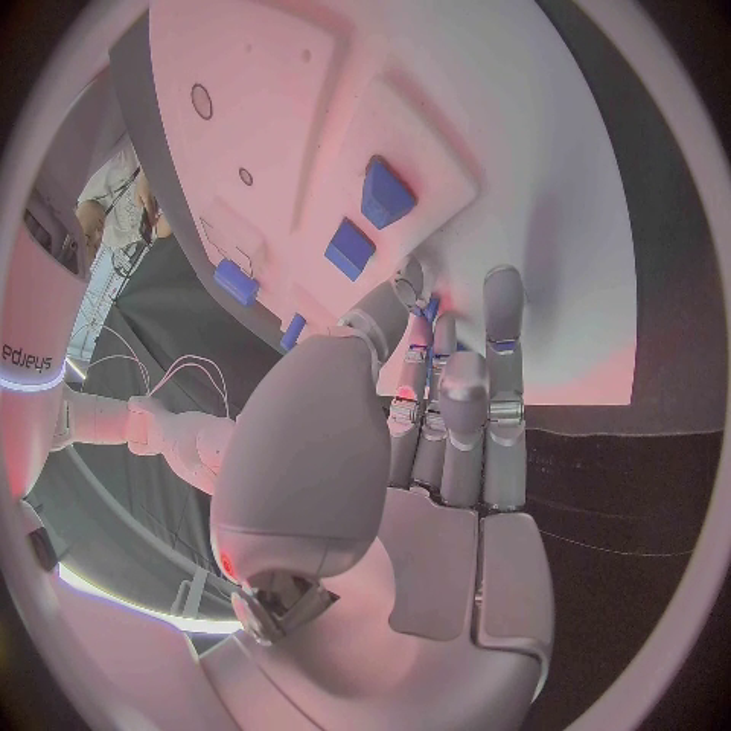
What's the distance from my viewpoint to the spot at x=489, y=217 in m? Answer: 0.070 metres
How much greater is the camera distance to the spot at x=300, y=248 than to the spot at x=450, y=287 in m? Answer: 0.037 metres
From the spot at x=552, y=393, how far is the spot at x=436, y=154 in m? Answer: 0.160 metres
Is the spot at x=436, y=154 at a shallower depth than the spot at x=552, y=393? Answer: Yep
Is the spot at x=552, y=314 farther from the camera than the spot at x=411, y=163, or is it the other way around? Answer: The spot at x=552, y=314
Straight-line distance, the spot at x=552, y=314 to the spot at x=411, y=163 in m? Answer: 0.094 metres
